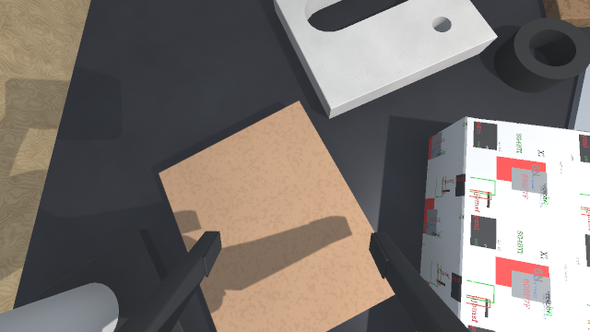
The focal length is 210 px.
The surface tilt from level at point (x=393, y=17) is 0°.
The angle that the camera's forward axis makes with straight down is 12°.
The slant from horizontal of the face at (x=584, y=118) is 0°.
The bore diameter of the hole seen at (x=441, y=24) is 1.5 centimetres.
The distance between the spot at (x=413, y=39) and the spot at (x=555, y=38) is 11.0 centimetres.
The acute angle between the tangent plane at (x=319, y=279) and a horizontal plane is 0°.
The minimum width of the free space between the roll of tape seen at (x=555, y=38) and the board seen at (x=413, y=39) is 1.2 centimetres.
